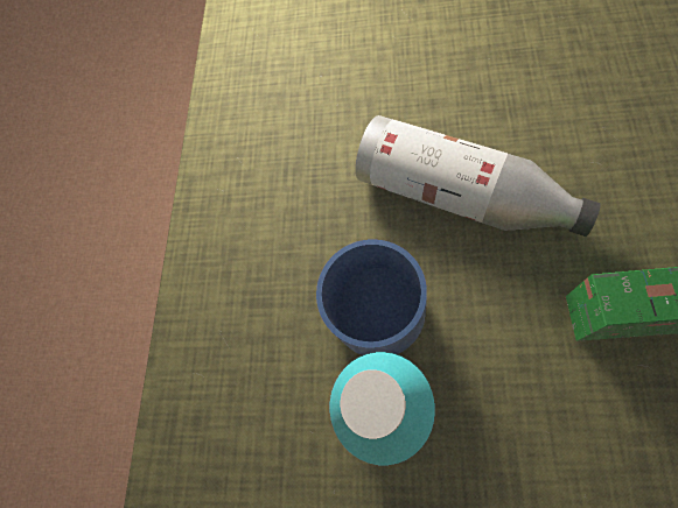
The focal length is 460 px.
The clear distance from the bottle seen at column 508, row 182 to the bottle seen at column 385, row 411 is 142 mm.
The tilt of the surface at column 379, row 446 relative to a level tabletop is 64°.
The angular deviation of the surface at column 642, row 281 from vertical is 90°.
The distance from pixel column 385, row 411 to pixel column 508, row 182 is 228 mm.
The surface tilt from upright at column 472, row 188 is 52°.
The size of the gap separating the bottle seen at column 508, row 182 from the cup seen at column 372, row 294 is 60 mm.
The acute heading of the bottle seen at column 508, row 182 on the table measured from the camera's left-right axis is 26°.
